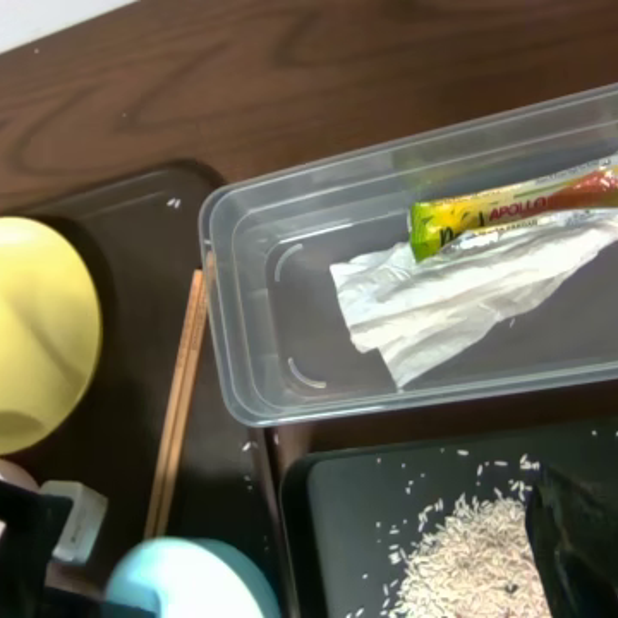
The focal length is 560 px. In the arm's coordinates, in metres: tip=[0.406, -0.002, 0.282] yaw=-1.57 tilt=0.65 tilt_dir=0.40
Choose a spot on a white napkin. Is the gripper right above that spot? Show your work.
White napkin: at (424, 308)
Where the gripper would land: (369, 428)
Error right in the image ≈ 0.037 m
Error up in the image ≈ 0.075 m
Image right, in the arm's axes = (cos(yaw), sin(yaw)) = (cos(-1.57), sin(-1.57)) = (0.001, -1.000)
Image up, in the arm's axes = (-sin(yaw), cos(yaw)) = (1.000, 0.001)
Move = error right · image right + error up · image up = 0.037 · (0.001, -1.000) + 0.075 · (1.000, 0.001) = (0.075, -0.037) m
Goal = tip + move = (0.406, -0.002) + (0.075, -0.037) = (0.481, -0.039) m
Length of the move = √(0.075² + (-0.037)²) = 0.084 m
Lined up (within 0.02 m)? 0.084 ≥ 0.02, so no
